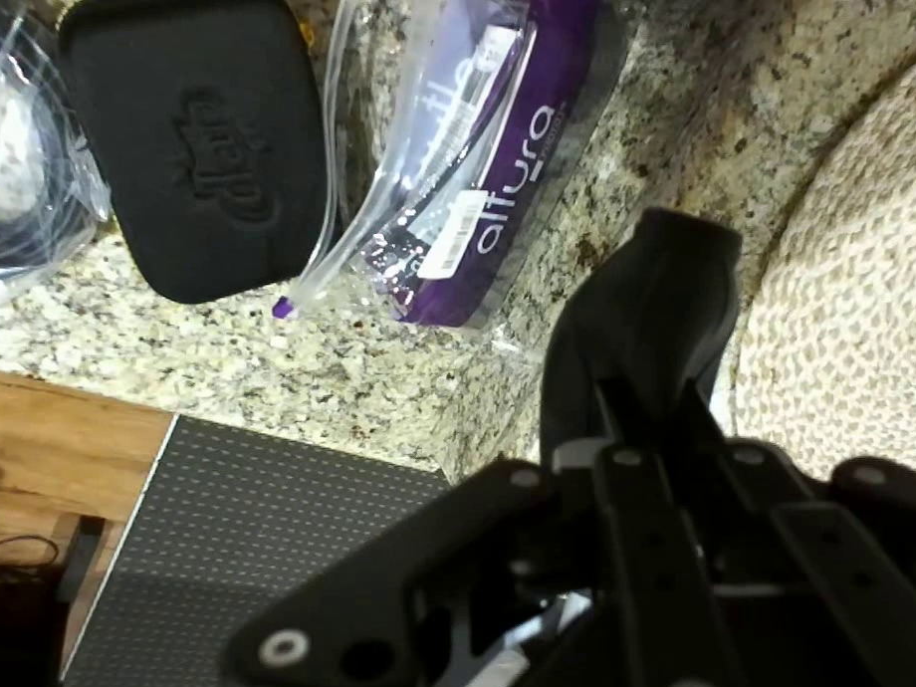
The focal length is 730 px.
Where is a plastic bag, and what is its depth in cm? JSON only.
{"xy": [499, 51], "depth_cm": 34.3}
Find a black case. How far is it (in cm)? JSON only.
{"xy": [189, 78], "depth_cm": 30.2}
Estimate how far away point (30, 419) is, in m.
1.261
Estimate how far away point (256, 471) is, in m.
1.482
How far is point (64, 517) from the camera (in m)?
1.366
